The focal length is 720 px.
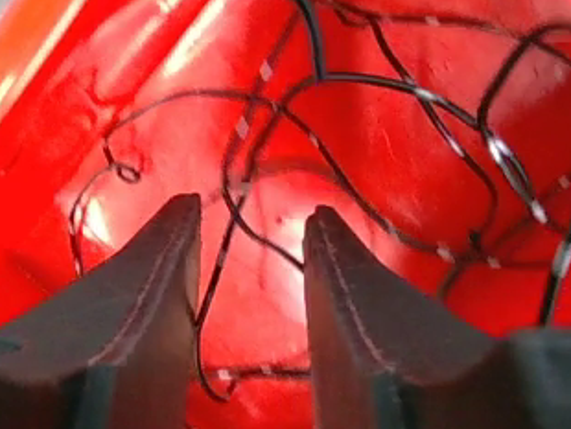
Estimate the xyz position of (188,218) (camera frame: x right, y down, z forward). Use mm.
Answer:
(-18, 0, 131)

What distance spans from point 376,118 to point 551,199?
4.5cm

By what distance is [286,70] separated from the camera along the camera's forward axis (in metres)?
0.172

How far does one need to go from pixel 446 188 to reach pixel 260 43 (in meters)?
0.057

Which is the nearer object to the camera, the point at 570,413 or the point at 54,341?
the point at 570,413

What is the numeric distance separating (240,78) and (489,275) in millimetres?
78

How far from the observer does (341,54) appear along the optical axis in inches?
6.65

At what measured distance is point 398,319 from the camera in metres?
0.088

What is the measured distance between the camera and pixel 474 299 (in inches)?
7.28

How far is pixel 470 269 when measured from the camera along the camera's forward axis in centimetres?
18.4

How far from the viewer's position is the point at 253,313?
0.198m

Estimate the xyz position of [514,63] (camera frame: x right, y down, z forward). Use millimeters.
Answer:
(52, -34, 162)

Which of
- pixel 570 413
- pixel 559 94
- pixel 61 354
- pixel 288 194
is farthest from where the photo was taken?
pixel 288 194

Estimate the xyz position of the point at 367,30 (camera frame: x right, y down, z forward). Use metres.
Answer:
(0.019, -0.043, 0.166)

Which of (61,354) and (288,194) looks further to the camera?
(288,194)

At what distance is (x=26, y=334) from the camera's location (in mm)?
80

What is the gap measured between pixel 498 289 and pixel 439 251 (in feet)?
0.055

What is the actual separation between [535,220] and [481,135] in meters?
0.025

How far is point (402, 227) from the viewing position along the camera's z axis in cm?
18.3

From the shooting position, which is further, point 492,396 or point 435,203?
point 435,203

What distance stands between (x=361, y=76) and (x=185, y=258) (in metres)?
0.076

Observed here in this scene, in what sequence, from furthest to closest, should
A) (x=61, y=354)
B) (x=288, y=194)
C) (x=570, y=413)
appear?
(x=288, y=194), (x=61, y=354), (x=570, y=413)

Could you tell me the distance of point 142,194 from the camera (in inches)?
7.45
